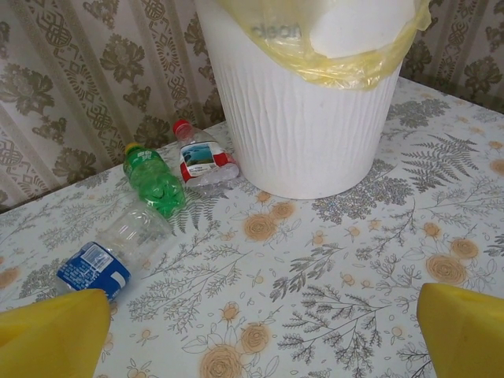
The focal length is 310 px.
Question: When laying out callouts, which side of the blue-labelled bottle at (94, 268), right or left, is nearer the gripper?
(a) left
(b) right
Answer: b

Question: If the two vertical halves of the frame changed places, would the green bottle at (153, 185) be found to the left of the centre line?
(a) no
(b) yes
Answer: a

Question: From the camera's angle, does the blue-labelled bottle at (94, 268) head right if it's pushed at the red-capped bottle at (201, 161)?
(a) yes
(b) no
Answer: a

